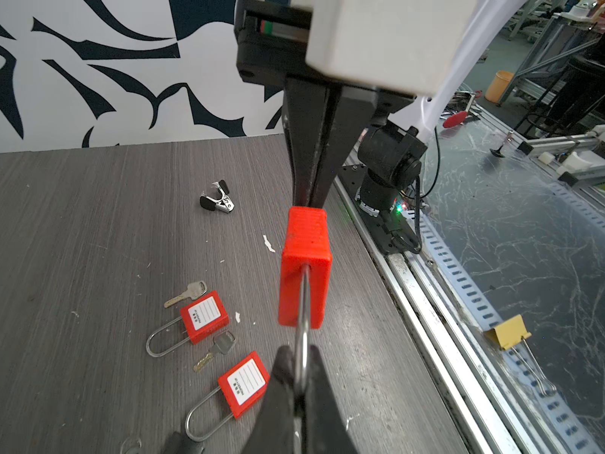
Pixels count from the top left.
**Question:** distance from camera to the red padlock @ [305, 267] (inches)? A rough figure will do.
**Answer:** The depth is 4 in.

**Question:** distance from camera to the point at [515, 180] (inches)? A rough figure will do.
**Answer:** The depth is 22 in.

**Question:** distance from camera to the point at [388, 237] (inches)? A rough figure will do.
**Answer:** The depth is 16 in.

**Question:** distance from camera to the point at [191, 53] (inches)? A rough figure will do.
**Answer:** The depth is 19 in.

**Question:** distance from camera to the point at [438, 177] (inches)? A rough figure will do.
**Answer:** The depth is 21 in.

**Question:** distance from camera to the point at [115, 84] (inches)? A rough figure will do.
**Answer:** The depth is 19 in.

